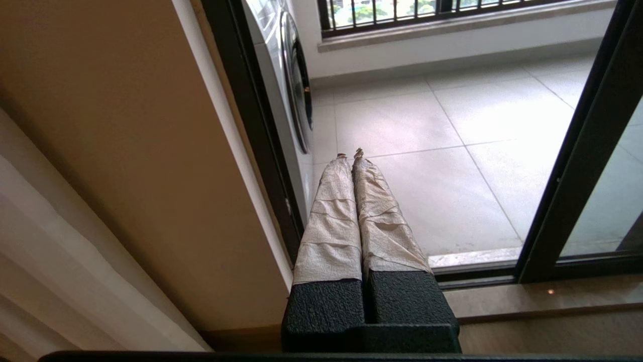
> does the balcony floor at pixel (x=427, y=165) sit closer to the lens than the point at (x=17, y=143) does
True or false?
False.
> does the point at (x=551, y=259) sit closer to the lens than the point at (x=248, y=312) does
True or false?
False.
> does the point at (x=189, y=307) sit closer to the lens than the point at (x=513, y=163) does
True or false?
True.
